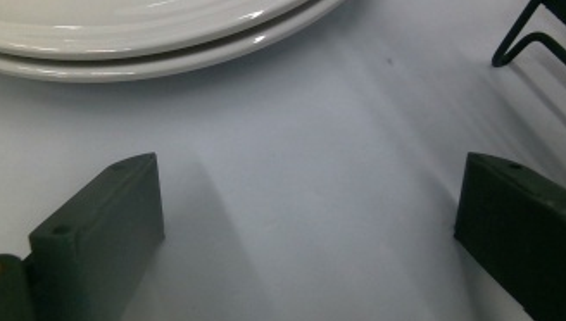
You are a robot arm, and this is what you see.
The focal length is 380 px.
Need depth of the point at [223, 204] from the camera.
10.5 cm
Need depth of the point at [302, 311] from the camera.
9.2 cm
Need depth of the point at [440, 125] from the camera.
11.6 cm
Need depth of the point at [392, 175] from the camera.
10.9 cm
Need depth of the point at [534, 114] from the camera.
11.8 cm
